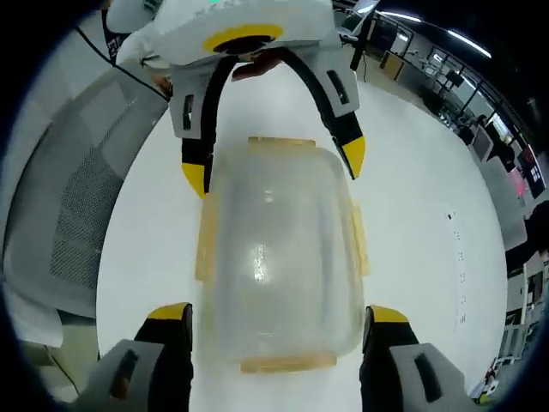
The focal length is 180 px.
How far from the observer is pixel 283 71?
0.38 meters

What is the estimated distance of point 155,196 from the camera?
0.657 ft

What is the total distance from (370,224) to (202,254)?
204 mm

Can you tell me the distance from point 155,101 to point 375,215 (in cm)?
46.9

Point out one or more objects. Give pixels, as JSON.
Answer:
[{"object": "container", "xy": [276, 257]}]

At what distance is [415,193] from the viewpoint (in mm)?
244

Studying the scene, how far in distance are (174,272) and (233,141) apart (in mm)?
195

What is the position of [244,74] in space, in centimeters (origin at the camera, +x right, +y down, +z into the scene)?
(-2.6, -12.0, 11.2)

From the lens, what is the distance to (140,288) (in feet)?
0.51

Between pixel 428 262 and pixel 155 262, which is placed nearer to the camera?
pixel 155 262

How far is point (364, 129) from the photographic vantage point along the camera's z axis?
29.2 cm

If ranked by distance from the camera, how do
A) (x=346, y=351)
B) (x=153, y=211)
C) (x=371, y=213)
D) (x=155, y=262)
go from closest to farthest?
1. (x=346, y=351)
2. (x=155, y=262)
3. (x=153, y=211)
4. (x=371, y=213)

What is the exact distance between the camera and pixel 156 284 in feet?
0.52

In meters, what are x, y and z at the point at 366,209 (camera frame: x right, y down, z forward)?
(0.121, -0.012, 0.218)

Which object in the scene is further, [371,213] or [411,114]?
[411,114]

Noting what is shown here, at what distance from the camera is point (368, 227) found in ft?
0.68

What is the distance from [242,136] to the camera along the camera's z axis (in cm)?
25.0

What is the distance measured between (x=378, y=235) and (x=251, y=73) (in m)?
0.23
